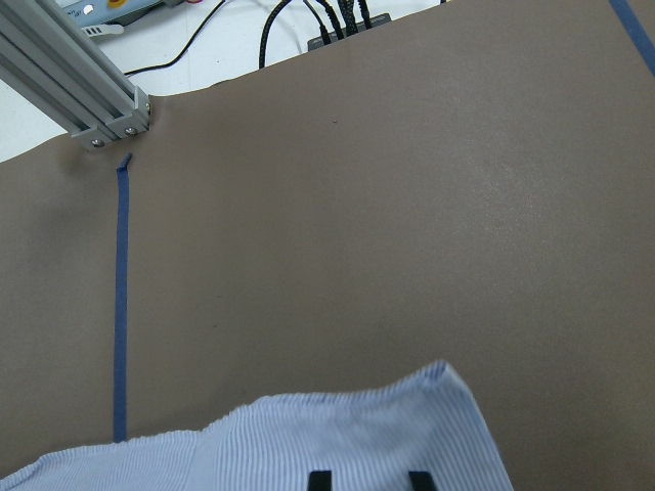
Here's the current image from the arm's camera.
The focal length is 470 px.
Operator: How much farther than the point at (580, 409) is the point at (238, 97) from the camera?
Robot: Roughly 15.4 centimeters.
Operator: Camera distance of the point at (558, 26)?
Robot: Roughly 34.0 centimeters.
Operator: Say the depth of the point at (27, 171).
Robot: Roughly 43.8 centimeters.
